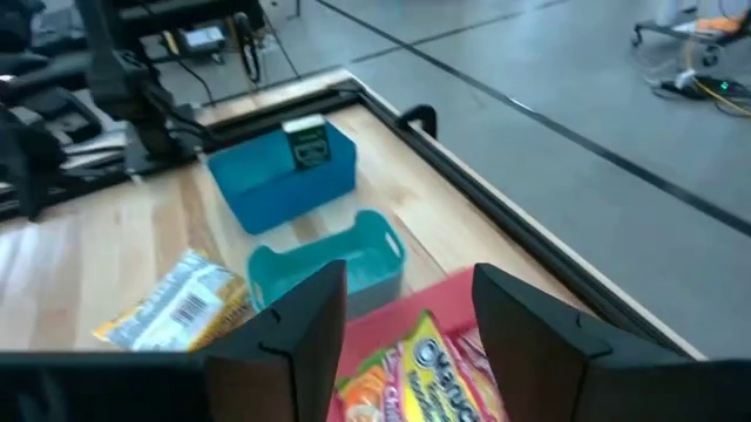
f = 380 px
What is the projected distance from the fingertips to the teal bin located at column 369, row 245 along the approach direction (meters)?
0.315 meters.
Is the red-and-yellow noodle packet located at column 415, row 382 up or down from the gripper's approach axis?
Down.
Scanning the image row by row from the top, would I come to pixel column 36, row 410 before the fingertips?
No.
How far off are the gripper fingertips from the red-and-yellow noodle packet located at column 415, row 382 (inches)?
7.9 inches.
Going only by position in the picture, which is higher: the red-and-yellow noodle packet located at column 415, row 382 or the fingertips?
The fingertips.
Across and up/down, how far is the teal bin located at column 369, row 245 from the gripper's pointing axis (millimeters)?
20 millimeters left; 140 millimeters down.
